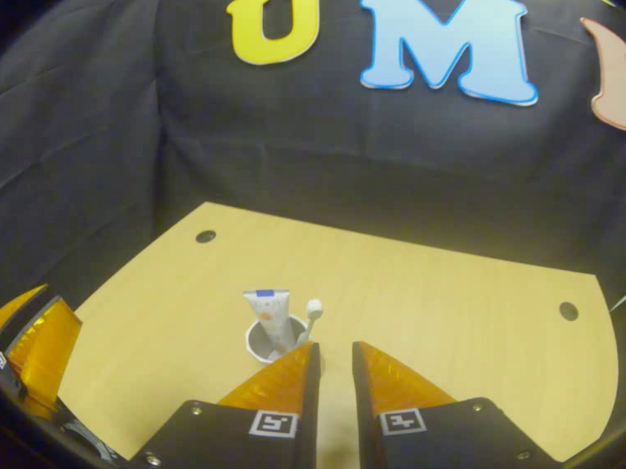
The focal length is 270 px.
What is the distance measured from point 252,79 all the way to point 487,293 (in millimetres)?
791

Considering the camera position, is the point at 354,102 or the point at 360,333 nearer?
the point at 360,333

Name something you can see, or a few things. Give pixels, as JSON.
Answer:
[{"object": "glossy plastic toothpaste tube", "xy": [270, 314]}]

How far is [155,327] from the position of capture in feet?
1.41

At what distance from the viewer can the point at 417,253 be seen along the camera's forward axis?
563 mm

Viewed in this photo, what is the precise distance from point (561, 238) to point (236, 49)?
3.210 ft

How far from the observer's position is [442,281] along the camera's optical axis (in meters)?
0.48

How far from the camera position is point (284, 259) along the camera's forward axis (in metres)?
0.58

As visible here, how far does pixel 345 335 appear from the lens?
410 mm

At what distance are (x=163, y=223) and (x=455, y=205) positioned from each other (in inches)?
40.41

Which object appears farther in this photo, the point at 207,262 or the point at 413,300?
the point at 207,262

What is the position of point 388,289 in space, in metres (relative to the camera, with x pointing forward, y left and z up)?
(0.486, -0.143, -0.121)

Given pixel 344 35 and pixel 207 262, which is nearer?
pixel 344 35

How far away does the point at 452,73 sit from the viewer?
0.35 m

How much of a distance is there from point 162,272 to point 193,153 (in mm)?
499

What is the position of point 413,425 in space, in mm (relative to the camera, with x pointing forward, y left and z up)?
(59, -30, -70)

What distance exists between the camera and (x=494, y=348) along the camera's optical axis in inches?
13.19

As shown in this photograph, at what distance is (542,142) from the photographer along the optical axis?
0.33 m
